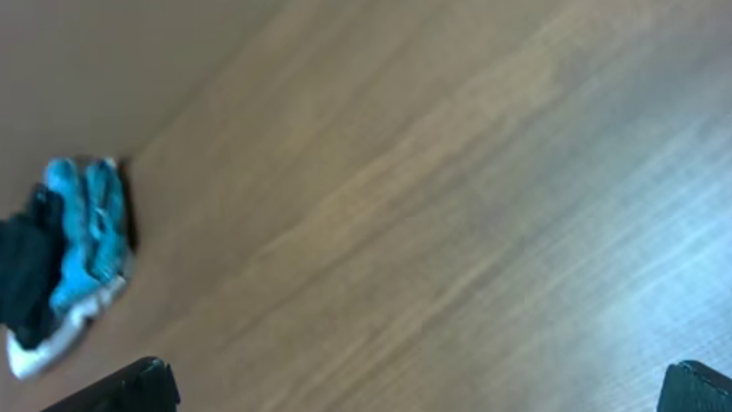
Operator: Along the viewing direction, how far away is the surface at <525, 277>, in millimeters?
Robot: It's about 385 millimeters away.
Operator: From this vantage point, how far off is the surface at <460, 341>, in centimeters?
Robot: Maybe 40.7 centimeters.
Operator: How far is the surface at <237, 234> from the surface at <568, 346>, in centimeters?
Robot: That's roughly 44.2 centimeters.
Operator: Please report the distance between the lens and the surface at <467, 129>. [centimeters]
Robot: Depth: 46.7 centimeters.
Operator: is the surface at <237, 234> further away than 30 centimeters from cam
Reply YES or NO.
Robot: YES.
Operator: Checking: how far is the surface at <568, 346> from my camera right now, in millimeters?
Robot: About 348 millimeters.
